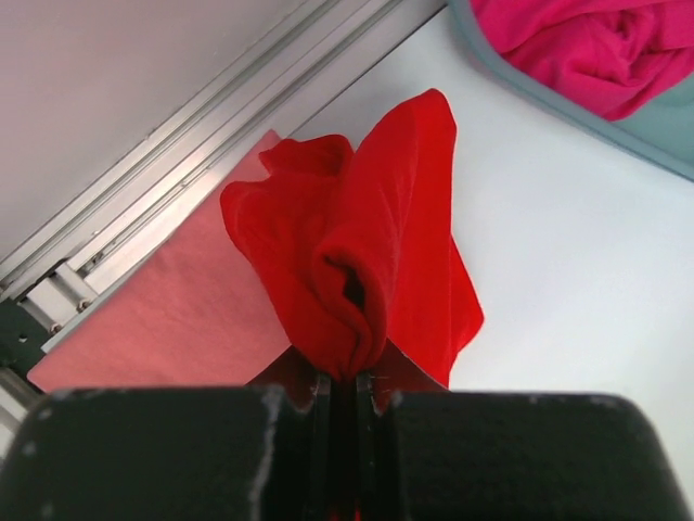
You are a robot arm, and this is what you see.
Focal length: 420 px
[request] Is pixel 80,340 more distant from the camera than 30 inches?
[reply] no
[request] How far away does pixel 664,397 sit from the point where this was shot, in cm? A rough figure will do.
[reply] 39 centimetres
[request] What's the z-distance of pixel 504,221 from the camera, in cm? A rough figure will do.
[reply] 35 centimetres
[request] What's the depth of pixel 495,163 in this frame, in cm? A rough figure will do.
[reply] 34 centimetres
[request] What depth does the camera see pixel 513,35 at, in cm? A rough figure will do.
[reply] 30 centimetres
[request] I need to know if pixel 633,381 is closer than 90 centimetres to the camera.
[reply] yes
